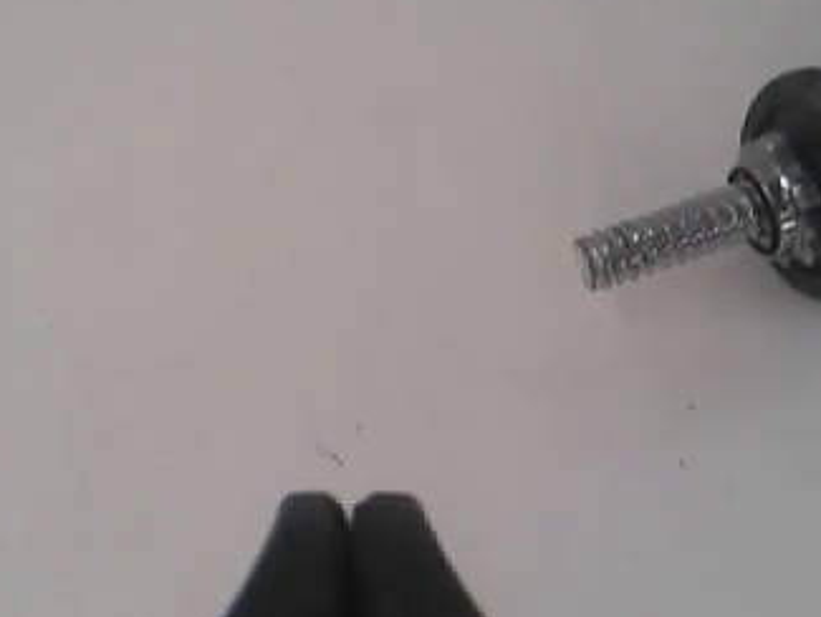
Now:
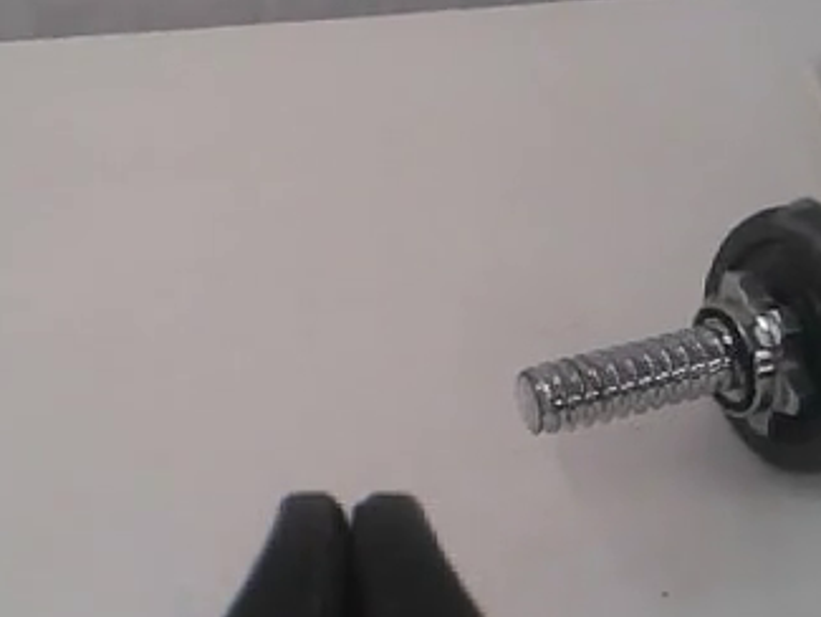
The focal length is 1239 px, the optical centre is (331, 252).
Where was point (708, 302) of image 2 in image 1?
[741, 157]
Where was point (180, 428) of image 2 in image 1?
[289, 258]
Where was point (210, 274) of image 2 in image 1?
[297, 83]
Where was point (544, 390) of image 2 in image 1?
[595, 257]
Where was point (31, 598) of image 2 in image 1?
[193, 424]
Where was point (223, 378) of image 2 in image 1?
[320, 202]
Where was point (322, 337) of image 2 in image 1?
[402, 154]
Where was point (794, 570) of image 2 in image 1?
[800, 382]
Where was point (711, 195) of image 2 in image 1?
out of view
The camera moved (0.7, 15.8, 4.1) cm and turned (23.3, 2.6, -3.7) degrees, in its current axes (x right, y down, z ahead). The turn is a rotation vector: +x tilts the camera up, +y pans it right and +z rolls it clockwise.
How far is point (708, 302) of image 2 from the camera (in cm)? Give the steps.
Match in image 1: (741, 157)
Lens distortion: small
Corrected for the turn = (741, 157) rotated by (-23.3, -2.6, 3.7) degrees = (689, 701)
Parallax in y = 701 - 302 = 399 px
Pixels from centre = 701 - 252 = 449 px
Depth = (focal length × move down - pixels from centre × move ahead) / parallax = (1239 × 15.8 - 449 × 4.1) / 399 = (19576.2 - 1840.9) / 399 = 17735.3 / 399 = 44.4 cm
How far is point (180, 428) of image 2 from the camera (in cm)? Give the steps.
Match in image 1: (289, 258)
Lens distortion: small
Corrected for the turn = (289, 258) rotated by (-23.3, -2.6, 3.7) degrees = (208, 788)
Parallax in y = 788 - 428 = 360 px
Pixels from centre = 788 - 252 = 536 px
Depth = (focal length × move down - pixels from centre × move ahead) / parallax = (1239 × 15.8 - 536 × 4.1) / 360 = (19576.2 - 2197.6) / 360 = 17378.6 / 360 = 48.3 cm
